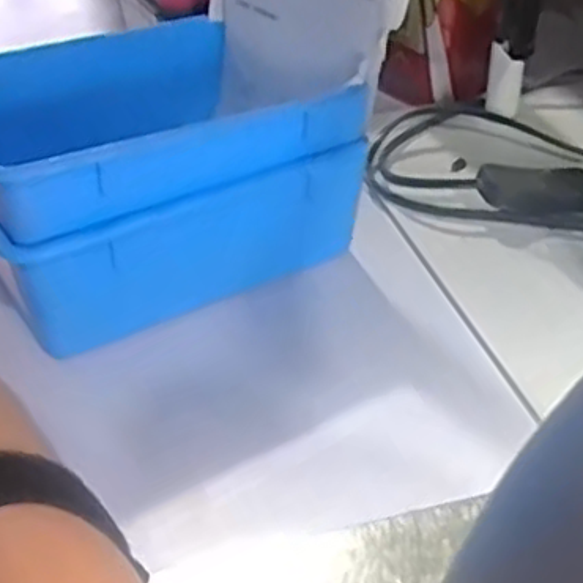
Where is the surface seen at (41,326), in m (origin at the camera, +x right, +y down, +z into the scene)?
(-0.107, 0.015, 0.385)

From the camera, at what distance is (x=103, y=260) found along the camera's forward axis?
370mm

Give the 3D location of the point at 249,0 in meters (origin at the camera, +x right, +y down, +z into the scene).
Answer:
(-0.022, -0.155, 0.480)

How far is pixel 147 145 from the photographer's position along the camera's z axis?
353 mm

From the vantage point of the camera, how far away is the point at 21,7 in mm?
990

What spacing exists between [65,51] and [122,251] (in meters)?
0.17

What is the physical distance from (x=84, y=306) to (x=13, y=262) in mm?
46

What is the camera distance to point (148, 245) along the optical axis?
38.2 centimetres

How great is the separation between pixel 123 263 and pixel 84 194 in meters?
0.04

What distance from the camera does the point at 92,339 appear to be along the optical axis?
39.9 centimetres

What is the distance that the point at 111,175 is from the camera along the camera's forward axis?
35.1cm

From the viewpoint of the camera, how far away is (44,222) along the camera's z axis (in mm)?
351

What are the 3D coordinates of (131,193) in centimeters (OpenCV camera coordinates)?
(-6.4, -4.0, 36.2)

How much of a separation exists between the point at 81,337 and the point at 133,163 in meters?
0.09

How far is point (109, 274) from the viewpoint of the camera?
37.9cm

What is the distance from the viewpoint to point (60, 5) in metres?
1.01
